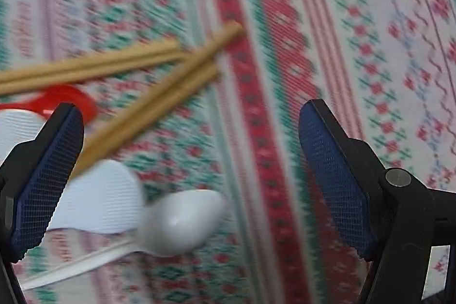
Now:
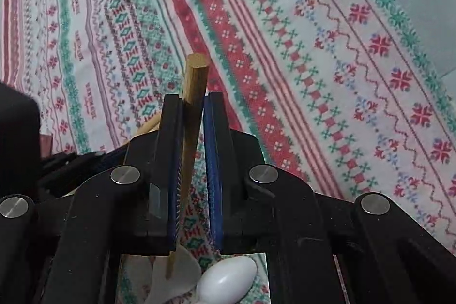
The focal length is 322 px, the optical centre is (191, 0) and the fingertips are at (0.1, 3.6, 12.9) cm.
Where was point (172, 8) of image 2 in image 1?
out of view
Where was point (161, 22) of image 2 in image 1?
out of view
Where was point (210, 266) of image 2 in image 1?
[161, 197]
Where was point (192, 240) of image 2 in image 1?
[134, 158]
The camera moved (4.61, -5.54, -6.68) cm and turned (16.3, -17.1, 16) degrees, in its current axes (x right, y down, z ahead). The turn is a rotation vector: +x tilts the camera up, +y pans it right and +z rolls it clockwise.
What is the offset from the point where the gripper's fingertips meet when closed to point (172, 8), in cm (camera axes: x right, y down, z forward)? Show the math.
Same point in image 1: out of view, so can't triangulate
Depth ≈ 29.2 cm
Right of the camera = (x - centre x) · depth / focal length = (172 - 191) · 29.2 / 322 = -1.7 cm
Down from the camera = (y - centre y) · depth / focal length = (8 - 0) · 29.2 / 322 = 0.7 cm
Offset = (right, down, depth) - fingertips = (-1.7, 0.7, 29.2) - (0.1, 3.6, 12.9) = (-1.8, -2.9, 16.3) cm
Between the fingers? no
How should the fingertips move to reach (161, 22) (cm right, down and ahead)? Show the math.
Same point in image 1: out of view, so can't triangulate
Depth ≈ 29.3 cm
Right of the camera = (x - centre x) · depth / focal length = (161 - 191) · 29.3 / 322 = -2.7 cm
Down from the camera = (y - centre y) · depth / focal length = (22 - 0) · 29.3 / 322 = 2.0 cm
Offset = (right, down, depth) - fingertips = (-2.7, 2.0, 29.3) - (0.1, 3.6, 12.9) = (-2.8, -1.6, 16.4) cm
Between the fingers? no
